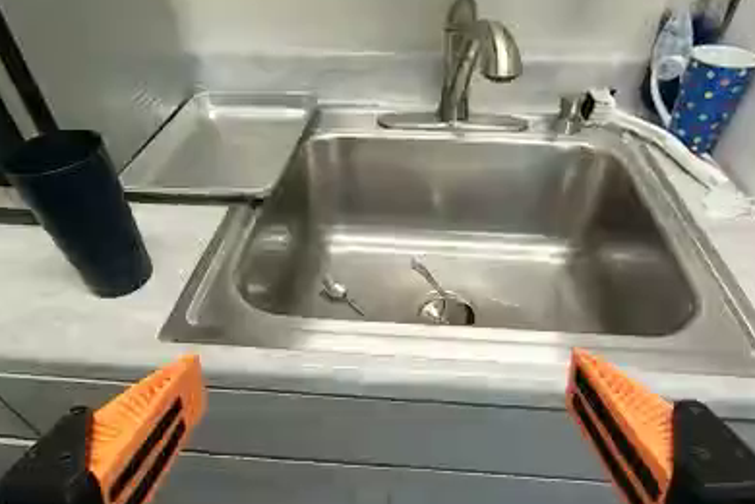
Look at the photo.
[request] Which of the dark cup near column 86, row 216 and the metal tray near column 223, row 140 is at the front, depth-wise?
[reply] dark cup
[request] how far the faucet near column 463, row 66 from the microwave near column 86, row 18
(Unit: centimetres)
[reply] 47.3
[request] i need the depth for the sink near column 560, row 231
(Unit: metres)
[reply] 0.777
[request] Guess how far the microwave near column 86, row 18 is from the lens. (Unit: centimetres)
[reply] 51.4
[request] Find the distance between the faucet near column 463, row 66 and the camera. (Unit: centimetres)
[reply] 64.8
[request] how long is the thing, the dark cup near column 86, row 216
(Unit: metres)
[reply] 0.173
